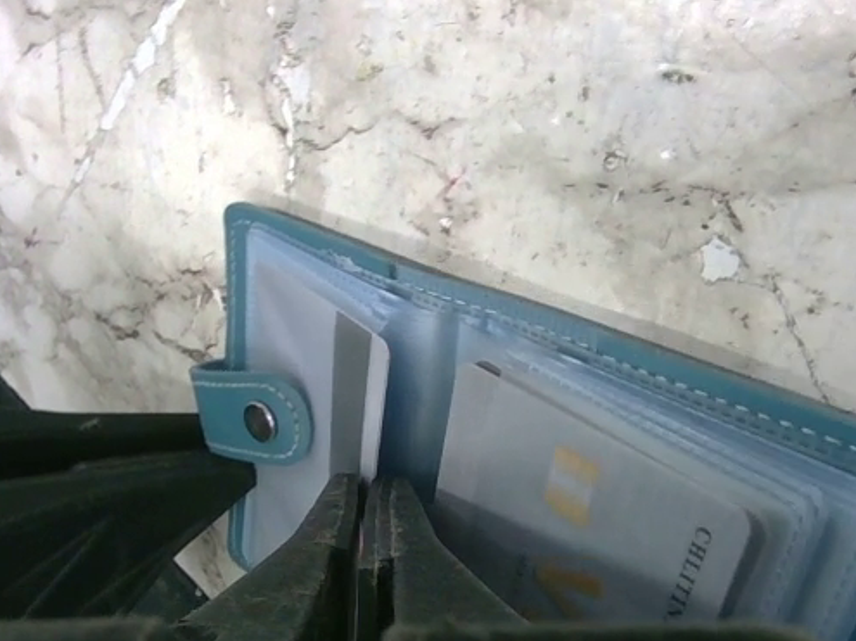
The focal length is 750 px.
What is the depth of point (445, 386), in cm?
14.1
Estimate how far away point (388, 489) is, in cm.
13.3
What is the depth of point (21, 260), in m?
0.294
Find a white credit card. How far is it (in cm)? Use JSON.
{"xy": [606, 539], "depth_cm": 11.9}
